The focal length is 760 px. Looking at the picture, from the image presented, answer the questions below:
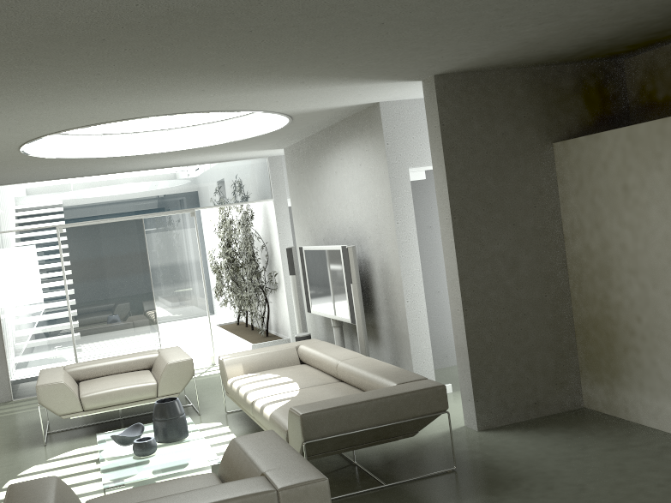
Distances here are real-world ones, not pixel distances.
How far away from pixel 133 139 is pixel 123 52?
4434 mm

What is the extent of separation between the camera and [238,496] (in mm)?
3353

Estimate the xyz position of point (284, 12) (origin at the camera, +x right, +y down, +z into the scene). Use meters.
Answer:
(-0.23, -1.08, 3.44)

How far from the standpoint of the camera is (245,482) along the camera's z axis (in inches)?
139

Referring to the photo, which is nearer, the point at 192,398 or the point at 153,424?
the point at 153,424

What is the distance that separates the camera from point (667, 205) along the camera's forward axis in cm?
502

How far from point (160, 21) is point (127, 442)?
3.58 meters

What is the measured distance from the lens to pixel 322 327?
30.0ft

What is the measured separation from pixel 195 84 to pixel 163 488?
2452 millimetres

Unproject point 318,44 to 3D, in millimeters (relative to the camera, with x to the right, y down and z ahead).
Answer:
(-95, -1135, 4163)

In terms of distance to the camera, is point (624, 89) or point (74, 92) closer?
point (74, 92)

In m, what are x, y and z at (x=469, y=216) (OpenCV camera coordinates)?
(1.01, -0.27, 5.80)

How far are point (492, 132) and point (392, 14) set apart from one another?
231 cm

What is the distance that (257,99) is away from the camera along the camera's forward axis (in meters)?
5.69

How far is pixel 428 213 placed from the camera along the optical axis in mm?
7030

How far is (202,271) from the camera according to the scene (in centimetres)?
1008

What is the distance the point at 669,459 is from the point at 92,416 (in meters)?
5.61

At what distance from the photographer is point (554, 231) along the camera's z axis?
6043 millimetres

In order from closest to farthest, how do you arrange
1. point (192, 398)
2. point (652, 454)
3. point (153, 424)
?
point (652, 454) < point (153, 424) < point (192, 398)

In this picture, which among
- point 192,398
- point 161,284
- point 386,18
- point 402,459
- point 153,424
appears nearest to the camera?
point 386,18

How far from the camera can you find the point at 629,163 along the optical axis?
5285 mm

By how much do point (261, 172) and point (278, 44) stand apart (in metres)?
6.40
